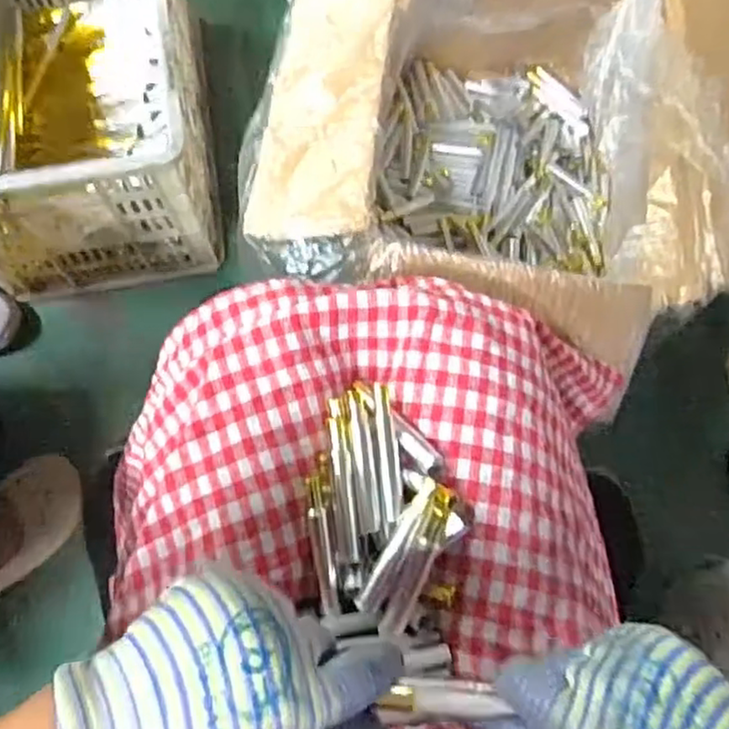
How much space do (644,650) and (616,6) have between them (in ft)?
2.21

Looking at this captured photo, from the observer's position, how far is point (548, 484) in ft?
1.52

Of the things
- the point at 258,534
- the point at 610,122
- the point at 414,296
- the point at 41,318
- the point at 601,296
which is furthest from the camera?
the point at 41,318

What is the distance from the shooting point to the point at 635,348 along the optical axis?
23.84 inches

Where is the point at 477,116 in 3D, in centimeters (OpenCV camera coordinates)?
(14.7, -33.1, 88.3)

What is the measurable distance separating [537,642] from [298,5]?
0.64 metres

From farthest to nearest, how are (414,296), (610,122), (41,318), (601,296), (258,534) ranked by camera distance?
(41,318)
(610,122)
(601,296)
(414,296)
(258,534)

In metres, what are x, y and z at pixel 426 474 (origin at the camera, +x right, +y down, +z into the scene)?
(0.037, 0.067, 0.431)

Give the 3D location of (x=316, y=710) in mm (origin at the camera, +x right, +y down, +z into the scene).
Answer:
(-20, 133, 269)

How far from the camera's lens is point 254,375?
0.45 metres

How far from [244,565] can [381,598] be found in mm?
84

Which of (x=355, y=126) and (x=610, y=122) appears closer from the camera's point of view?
(x=355, y=126)

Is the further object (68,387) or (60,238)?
(68,387)

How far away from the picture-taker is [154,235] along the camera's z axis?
30.93 inches

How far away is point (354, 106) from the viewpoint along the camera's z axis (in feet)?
2.02

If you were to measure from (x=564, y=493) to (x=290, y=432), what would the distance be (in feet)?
0.63

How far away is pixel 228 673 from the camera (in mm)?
264

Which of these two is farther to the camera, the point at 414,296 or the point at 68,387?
the point at 68,387

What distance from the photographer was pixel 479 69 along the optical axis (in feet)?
2.89

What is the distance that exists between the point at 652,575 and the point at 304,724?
58.2cm

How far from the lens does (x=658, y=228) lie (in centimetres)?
65.1

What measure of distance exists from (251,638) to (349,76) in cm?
53.0

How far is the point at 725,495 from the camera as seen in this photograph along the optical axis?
0.82 metres
